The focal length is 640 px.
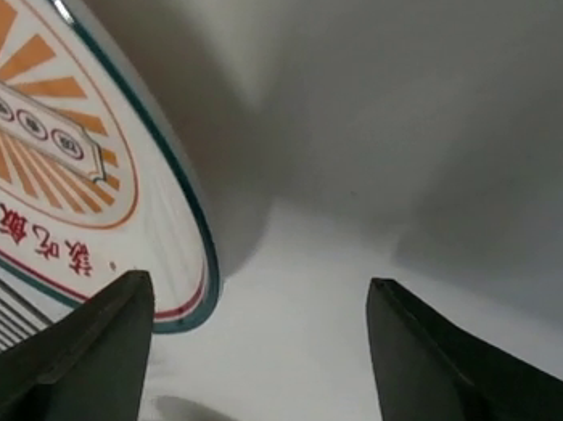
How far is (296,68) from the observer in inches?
4.82

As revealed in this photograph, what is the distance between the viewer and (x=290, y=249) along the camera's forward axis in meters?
0.175

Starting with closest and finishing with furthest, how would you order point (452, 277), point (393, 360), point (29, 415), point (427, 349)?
point (29, 415)
point (427, 349)
point (393, 360)
point (452, 277)

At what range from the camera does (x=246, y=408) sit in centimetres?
31.0

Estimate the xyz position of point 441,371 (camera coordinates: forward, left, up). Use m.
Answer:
(0.090, -0.023, -0.023)

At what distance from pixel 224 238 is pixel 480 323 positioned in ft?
0.251

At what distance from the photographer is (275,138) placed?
14.2 cm

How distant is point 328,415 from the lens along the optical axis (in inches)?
10.16

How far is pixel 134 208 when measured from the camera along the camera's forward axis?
20.4cm

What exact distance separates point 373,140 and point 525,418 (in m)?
0.069

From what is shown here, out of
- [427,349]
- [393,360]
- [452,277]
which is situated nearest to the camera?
[427,349]

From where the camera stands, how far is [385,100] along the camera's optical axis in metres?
0.117

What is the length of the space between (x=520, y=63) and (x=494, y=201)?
0.107ft

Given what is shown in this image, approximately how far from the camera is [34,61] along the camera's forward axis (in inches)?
6.67

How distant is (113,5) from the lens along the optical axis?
136 millimetres

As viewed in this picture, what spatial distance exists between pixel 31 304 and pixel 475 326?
11.58 inches

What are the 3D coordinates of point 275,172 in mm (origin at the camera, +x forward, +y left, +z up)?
(151, 1, 9)

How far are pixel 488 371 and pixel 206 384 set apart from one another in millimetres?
245

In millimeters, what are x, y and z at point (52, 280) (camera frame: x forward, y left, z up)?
(263, 96, -29)

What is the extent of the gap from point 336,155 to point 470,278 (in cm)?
4.2

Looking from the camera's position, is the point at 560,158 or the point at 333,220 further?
the point at 333,220

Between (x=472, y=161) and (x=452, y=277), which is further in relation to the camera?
(x=452, y=277)

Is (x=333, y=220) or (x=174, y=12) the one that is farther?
(x=333, y=220)
